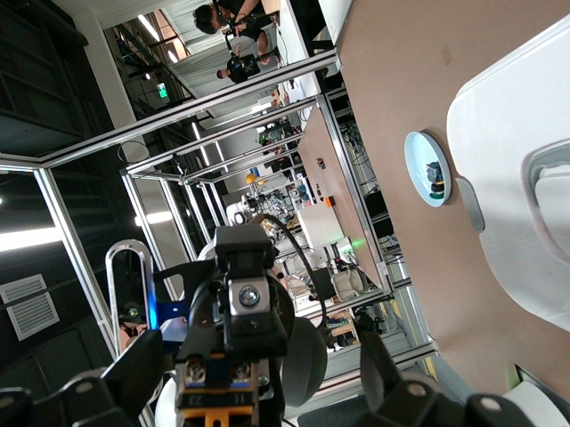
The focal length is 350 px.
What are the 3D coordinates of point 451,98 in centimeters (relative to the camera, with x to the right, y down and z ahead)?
(29.7, -21.2, 62.1)

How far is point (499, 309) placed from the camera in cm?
72.2

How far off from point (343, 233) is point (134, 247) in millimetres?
2680

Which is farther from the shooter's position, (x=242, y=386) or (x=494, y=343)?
(x=494, y=343)

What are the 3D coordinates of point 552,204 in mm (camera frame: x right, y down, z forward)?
(200, -8, 257)

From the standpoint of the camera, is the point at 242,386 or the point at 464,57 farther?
the point at 464,57

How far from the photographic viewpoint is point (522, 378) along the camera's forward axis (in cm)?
72.9

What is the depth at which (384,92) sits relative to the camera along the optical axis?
3.027 ft

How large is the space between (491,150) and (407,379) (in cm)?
26.9

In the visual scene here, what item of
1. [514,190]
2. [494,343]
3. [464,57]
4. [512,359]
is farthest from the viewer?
[494,343]

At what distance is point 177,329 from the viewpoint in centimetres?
26.2

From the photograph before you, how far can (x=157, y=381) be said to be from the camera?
144 mm

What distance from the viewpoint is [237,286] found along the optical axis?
16.9cm

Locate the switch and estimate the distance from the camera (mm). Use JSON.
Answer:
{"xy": [219, 391], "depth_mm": 161}

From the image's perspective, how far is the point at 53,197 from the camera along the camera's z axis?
126.1 centimetres

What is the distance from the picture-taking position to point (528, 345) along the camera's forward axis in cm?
65.6

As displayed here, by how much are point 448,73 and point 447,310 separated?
0.726 metres

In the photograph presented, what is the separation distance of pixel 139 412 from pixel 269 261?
0.299 feet
